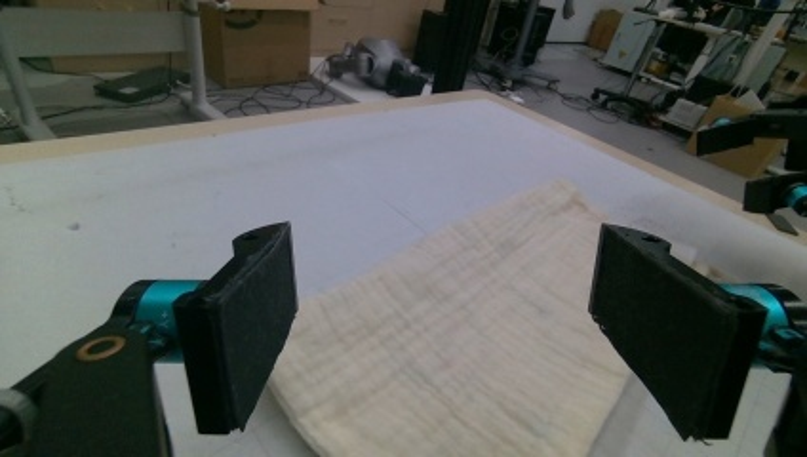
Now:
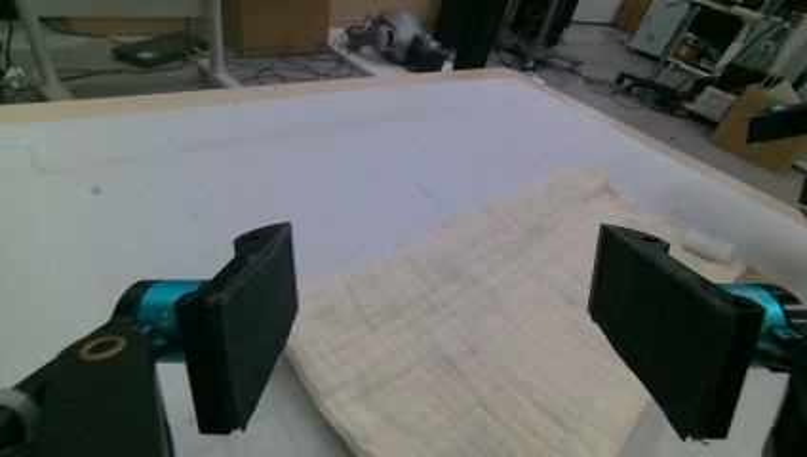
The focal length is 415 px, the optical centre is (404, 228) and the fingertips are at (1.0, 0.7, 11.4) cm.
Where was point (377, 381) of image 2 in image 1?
[352, 398]
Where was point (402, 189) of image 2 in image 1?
[378, 211]
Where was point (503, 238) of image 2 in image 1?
[474, 254]
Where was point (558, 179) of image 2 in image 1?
[528, 195]
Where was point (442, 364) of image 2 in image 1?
[416, 378]
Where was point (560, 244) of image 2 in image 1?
[530, 257]
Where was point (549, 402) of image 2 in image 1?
[519, 409]
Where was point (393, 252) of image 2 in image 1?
[367, 272]
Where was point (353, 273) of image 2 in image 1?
[328, 294]
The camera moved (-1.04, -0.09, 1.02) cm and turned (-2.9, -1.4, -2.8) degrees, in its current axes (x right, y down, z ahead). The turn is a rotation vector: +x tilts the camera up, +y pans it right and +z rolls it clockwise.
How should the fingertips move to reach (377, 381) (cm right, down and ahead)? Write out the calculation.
Match in image 1: (352, 398)
Lens distortion: small
With the camera's turn undone = (352, 398) rotated by (2.9, 1.4, 2.8) degrees = (356, 371)
Disparity in x = 356 − 377 = -21 px
Pixels from centre = 356 − 404 = -48 px
Depth = (focal length × move right − pixels from centre × move ahead) / disparity = (415 × (-1.04) − (-48) × 1.02) / (-21) = (-431.6 − (-48.96)) / (-21) = -382.64 / (-21) = 18.2 cm
Right of the camera = (x − centre x) × depth / focal length = (377 − 404) × 18.2 / 415 = -1.2 cm
Down from the camera = (y − centre y) × depth / focal length = (381 − 228) × 18.2 / 415 = 6.7 cm
From the fingertips = (right, down, depth) − fingertips = (-1.2, 6.7, 18.2) − (1.0, 0.7, 11.4) = (-2.2, 6.0, 6.8) cm
Between the fingers? no
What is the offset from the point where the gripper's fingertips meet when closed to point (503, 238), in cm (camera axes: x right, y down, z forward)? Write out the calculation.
Match in image 1: (474, 254)
Lens distortion: small
With the camera's turn undone = (474, 254) rotated by (2.9, 1.4, 2.8) degrees = (483, 237)
Disparity in x = 483 − 503 = -20 px
Pixels from centre = 483 − 404 = 79 px
Depth = (focal length × move right − pixels from centre × move ahead) / disparity = (415 × (-1.04) − 79 × 1.02) / (-20) = (-431.6 − 80.58) / (-20) = -512.18 / (-20) = 25.6 cm
Right of the camera = (x − centre x) × depth / focal length = (503 − 404) × 25.6 / 415 = 6.1 cm
Down from the camera = (y − centre y) × depth / focal length = (238 − 228) × 25.6 / 415 = 0.6 cm
From the fingertips = (right, down, depth) − fingertips = (6.1, 0.6, 25.6) − (1.0, 0.7, 11.4) = (5.1, -0.1, 14.2) cm
Between the fingers? no
